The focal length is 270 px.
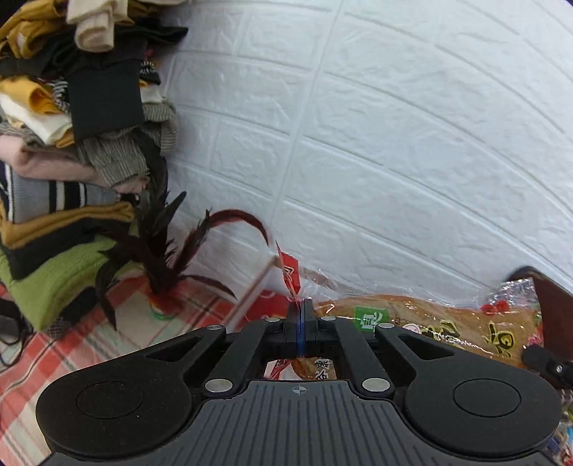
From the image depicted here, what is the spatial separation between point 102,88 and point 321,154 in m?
0.247

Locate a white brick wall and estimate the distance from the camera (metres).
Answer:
(394, 143), 0.257 metres

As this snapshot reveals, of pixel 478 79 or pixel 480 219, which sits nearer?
pixel 478 79

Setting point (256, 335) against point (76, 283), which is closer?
point (256, 335)

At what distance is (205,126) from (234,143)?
0.049 meters

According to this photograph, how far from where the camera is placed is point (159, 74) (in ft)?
0.935

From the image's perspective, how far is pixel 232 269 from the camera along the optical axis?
39.6 centimetres

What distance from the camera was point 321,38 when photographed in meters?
0.224

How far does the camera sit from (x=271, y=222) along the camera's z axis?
1.122ft

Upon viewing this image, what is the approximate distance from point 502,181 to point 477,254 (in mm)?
96

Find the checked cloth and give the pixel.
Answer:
(72, 344)

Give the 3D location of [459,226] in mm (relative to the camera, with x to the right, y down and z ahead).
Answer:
(189, -20, 272)

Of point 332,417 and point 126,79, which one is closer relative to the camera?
point 332,417

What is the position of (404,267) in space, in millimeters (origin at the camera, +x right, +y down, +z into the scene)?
(134, 30, 316)

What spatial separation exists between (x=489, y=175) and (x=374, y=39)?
19.2 cm

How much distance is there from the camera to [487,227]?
0.260 m

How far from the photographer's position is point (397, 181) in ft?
0.898

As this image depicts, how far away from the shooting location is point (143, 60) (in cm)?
19.7

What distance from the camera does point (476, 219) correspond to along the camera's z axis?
0.261 metres

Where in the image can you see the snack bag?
(440, 323)
